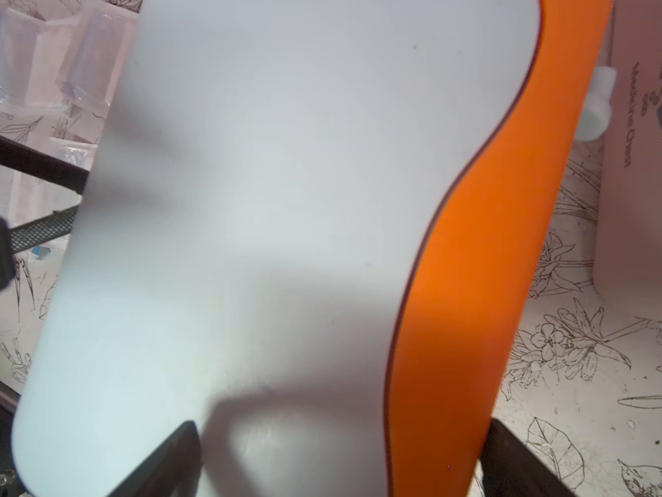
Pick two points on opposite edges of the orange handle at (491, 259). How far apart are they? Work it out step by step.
Real span ≈ 2.8 cm
Edges: (426, 240), (534, 272)
Span in the image = √((534 - 426)² + (272 - 240)²) = 113 px
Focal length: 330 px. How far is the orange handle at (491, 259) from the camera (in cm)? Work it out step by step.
Distance from the camera = focal length × real span / span in the image = 330 × 2.8 / 113 = 8.2 cm
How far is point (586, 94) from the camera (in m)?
0.08
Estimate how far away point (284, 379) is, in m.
0.09
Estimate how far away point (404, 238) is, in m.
0.08
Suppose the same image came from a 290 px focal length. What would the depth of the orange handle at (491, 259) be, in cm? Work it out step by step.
Distance from the camera = focal length × real span / span in the image = 290 × 2.8 / 113 = 7.2 cm
